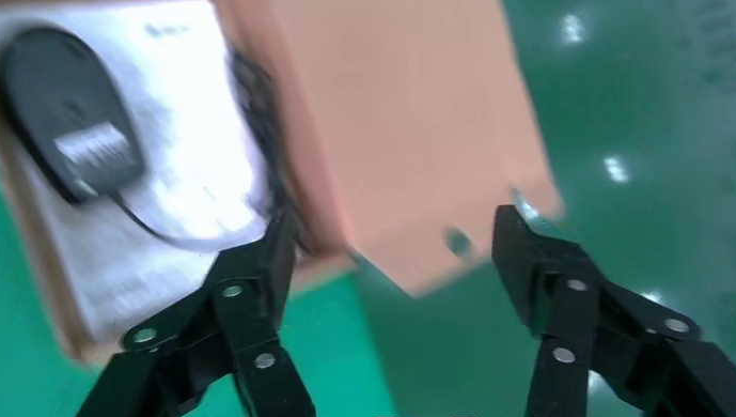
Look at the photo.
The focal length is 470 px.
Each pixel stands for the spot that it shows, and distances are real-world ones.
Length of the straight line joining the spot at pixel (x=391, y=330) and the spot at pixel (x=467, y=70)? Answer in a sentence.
The spot at pixel (x=467, y=70) lies at a distance from the spot at pixel (x=391, y=330) of about 0.242 m.

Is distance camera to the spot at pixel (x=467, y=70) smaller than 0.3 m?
No.

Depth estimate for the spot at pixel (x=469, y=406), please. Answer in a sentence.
The spot at pixel (x=469, y=406) lies at roughly 0.453 m from the camera.

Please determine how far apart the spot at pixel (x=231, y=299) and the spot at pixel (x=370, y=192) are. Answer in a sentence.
Going straight from the spot at pixel (x=231, y=299) to the spot at pixel (x=370, y=192) covers 0.253 m.

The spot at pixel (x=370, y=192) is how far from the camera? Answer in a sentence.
The estimated depth of the spot at pixel (x=370, y=192) from the camera is 0.355 m.

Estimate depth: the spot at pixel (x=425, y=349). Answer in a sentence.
The spot at pixel (x=425, y=349) sits 0.433 m from the camera.

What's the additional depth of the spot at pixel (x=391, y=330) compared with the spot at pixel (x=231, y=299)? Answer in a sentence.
How much farther the spot at pixel (x=391, y=330) is than the spot at pixel (x=231, y=299) from the camera: 0.308 m.

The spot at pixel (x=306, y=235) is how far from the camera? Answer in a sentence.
The distance between the lens and the spot at pixel (x=306, y=235) is 0.375 m.

